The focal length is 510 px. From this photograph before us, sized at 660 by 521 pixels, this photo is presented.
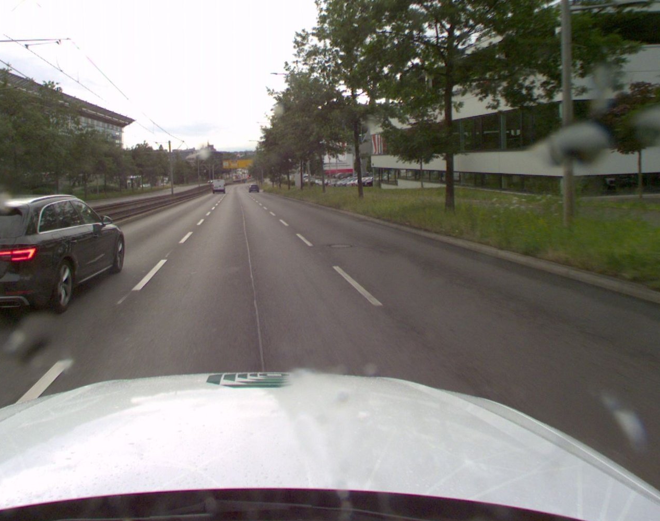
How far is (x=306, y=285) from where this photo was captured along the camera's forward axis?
7780mm

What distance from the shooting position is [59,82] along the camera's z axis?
5513cm

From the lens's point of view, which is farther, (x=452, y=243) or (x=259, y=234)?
(x=259, y=234)

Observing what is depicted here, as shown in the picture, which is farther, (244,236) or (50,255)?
(244,236)

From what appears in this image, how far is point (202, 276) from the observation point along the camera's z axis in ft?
27.0

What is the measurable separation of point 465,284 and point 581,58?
8.23 meters

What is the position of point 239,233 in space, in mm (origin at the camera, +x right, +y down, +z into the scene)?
(-2836, -806, 15342)

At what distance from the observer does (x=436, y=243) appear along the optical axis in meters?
12.7

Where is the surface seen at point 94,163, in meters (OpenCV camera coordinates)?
(-30.56, -12.12, 60.58)

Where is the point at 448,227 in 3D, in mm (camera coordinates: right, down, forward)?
(2932, -914, 13857)

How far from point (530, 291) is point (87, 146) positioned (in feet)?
210

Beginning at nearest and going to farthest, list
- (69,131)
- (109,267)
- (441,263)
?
(109,267)
(441,263)
(69,131)

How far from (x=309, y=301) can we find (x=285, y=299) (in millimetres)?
329

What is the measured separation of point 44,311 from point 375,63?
13135 mm

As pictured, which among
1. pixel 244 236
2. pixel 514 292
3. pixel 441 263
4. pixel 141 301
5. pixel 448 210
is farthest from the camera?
pixel 448 210

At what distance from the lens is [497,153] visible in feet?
117

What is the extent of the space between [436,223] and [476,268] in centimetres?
538

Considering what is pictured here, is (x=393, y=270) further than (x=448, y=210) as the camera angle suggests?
No

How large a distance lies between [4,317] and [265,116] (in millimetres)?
60564

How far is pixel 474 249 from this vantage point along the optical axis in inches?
449

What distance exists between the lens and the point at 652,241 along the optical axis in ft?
30.2

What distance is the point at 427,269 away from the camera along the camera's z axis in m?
9.12

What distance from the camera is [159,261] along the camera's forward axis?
9.67 m
